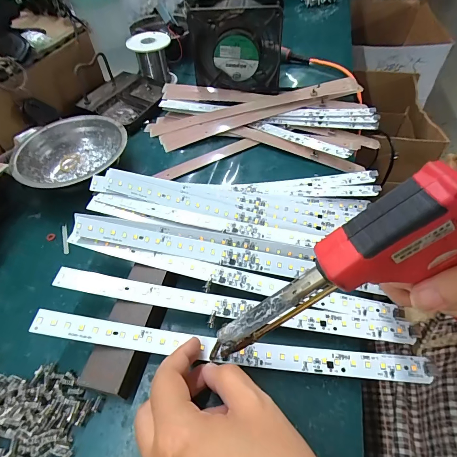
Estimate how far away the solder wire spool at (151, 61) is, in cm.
49.2
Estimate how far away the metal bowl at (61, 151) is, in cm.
37.7
